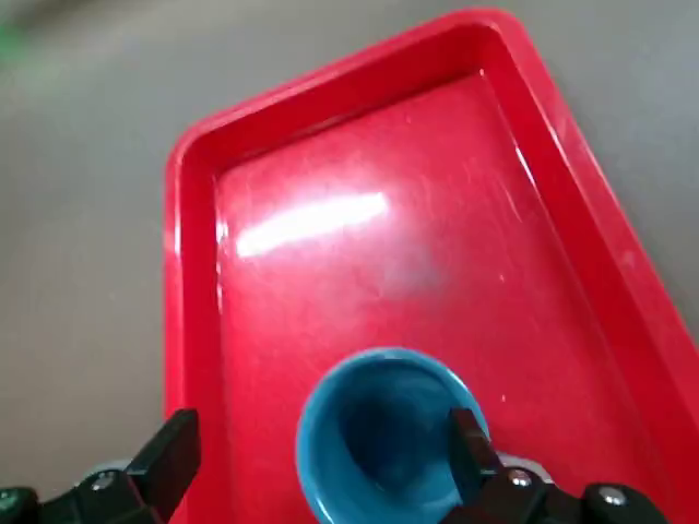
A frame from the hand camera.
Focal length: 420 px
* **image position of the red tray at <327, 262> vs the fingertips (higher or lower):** higher
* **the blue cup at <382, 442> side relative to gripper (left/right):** right
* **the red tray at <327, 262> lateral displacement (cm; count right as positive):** -0.8
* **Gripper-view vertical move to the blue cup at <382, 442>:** down
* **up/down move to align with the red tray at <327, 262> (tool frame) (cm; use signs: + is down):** -4.1
